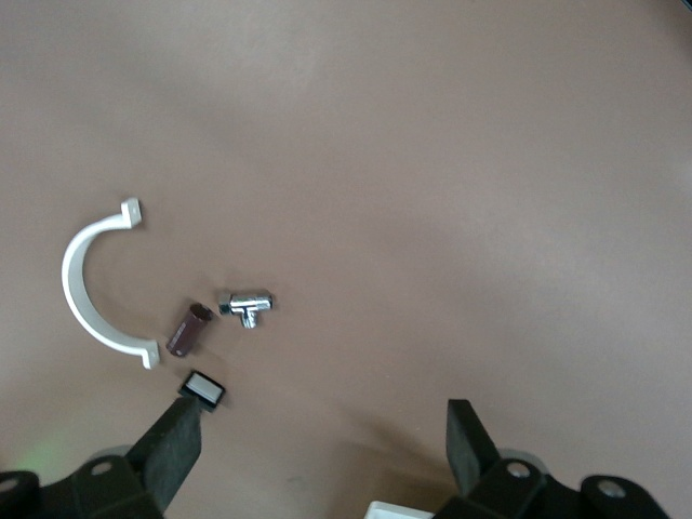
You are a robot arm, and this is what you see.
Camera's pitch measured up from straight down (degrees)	16
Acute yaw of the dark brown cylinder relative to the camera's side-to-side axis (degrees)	56
